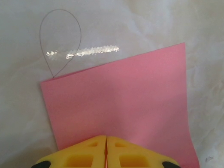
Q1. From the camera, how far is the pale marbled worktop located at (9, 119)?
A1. approximately 6.7 centimetres

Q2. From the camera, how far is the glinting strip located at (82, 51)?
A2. approximately 7.8 centimetres

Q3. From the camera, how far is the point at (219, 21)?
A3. approximately 13.0 centimetres

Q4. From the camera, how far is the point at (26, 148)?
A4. approximately 7.3 centimetres

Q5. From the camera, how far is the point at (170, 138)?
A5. approximately 12.4 centimetres

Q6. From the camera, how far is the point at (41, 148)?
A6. approximately 7.6 centimetres

